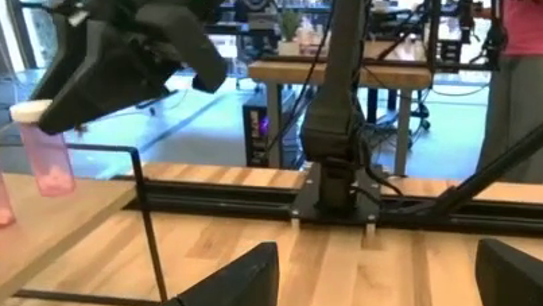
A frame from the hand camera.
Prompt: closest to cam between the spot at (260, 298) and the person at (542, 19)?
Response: The spot at (260, 298) is closer.

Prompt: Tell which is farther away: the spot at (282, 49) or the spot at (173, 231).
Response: The spot at (282, 49) is further away.

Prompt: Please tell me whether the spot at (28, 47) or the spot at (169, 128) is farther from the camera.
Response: I'd go with the spot at (28, 47).

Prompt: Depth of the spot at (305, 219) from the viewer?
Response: 61.6 cm or so.

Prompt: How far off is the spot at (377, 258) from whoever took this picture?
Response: Close to 54.0 cm.

